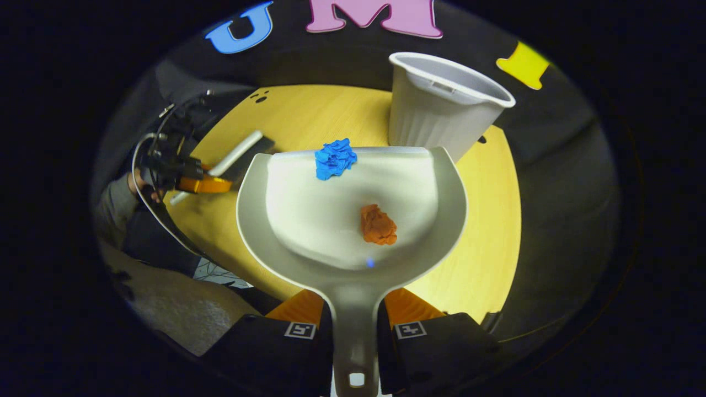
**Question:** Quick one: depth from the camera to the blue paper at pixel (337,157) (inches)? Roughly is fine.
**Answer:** 7 in

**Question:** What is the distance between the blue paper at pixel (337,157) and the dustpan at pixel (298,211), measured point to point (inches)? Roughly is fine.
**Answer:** 3 in

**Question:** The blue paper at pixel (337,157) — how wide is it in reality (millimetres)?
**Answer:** 42 mm

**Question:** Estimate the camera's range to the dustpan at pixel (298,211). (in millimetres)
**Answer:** 174 mm

